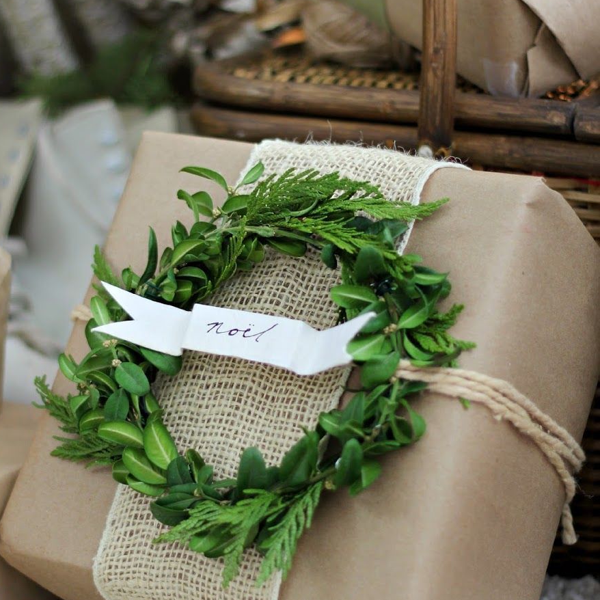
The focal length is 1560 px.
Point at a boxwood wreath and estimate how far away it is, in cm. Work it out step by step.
Position in the image: (324, 445)
Edges: (147, 495), (397, 203)
Size in pixels = sqrt((397 - 147)^2 + (495 - 203)^2) = 384 px
Actual size: about 19.1 cm
Depth = focal length * actual size / size in pixels = 1560 * 19.1 / 384 = 77.6 cm
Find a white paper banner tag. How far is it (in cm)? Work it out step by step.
Position in the image: (232, 334)
Edges: (95, 327), (346, 349)
Size in pixels = sqrt((346 - 95)^2 + (349 - 327)^2) = 252 px
Actual size: about 12.7 cm
Depth = focal length * actual size / size in pixels = 1560 * 12.7 / 252 = 78.6 cm
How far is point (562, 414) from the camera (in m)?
0.802
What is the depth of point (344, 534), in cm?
75.3
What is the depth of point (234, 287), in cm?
82.3
